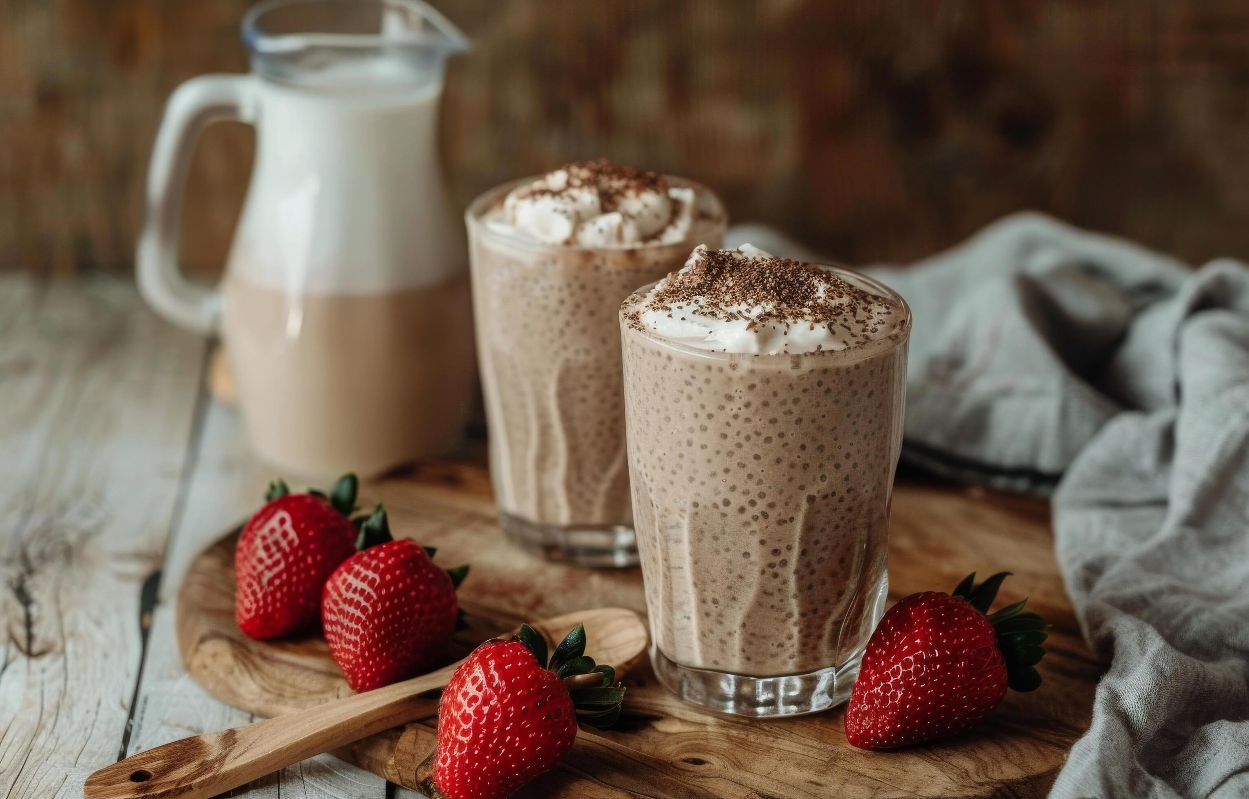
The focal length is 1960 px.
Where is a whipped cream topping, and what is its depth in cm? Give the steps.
Location: (763, 307)
Edges: (628, 299), (906, 314)
Size in pixels = sqrt((906 - 628)^2 + (314 - 299)^2) = 278 px
Actual size ≈ 7.4 cm
Depth = focal length * actual size / size in pixels = 1960 * 7.4 / 278 = 52.2 cm
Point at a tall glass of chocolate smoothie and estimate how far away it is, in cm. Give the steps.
Location: (763, 474)
Edges: (760, 714), (763, 253)
Size in pixels = sqrt((763 - 760)^2 + (714 - 253)^2) = 461 px
Actual size ≈ 12.3 cm
Depth = focal length * actual size / size in pixels = 1960 * 12.3 / 461 = 52.3 cm
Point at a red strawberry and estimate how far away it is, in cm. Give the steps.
Location: (941, 664)
Edges: (846, 727), (1036, 614)
Size in pixels = sqrt((1036 - 846)^2 + (727 - 614)^2) = 221 px
Actual size ≈ 5.9 cm
Depth = focal length * actual size / size in pixels = 1960 * 5.9 / 221 = 52.3 cm
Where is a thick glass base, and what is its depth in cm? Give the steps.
Location: (768, 687)
Edges: (668, 689), (861, 662)
Size in pixels = sqrt((861 - 668)^2 + (689 - 662)^2) = 195 px
Actual size ≈ 5.5 cm
Depth = focal length * actual size / size in pixels = 1960 * 5.5 / 195 = 55.3 cm
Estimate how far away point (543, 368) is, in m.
0.610
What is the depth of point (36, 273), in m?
0.963
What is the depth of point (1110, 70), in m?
0.915
